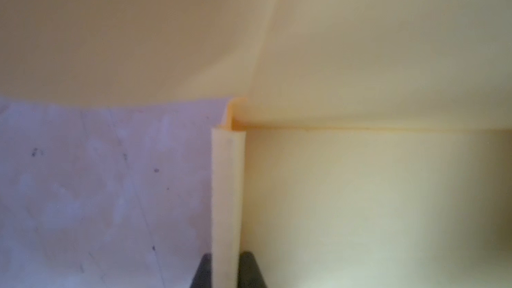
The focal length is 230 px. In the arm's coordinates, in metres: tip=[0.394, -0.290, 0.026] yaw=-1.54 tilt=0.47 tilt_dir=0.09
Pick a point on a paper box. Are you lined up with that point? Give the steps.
Paper box: at (374, 210)
Going straight down, the gripper lands at: (225, 269)
Offset right in the picture: about 0.060 m
Offset up in the picture: about 0.023 m
Picture right, in the arm's axes = (cos(yaw), sin(yaw)) = (cos(-1.54), sin(-1.54)) = (0.031, -1.000)
Picture up, in the arm's axes = (-sin(yaw), cos(yaw)) = (1.000, 0.031)
Move = offset right * picture right + offset up * picture up = 0.060 * (0.031, -1.000) + 0.023 * (1.000, 0.031) = (0.025, -0.059) m
Goal = tip + move = (0.394, -0.290) + (0.025, -0.059) = (0.419, -0.349) m
Length of the move = sqrt(0.025^2 + (-0.059)^2) = 0.064 m
Lined up (within 0.02 m)? 0.064 >= 0.02, so no
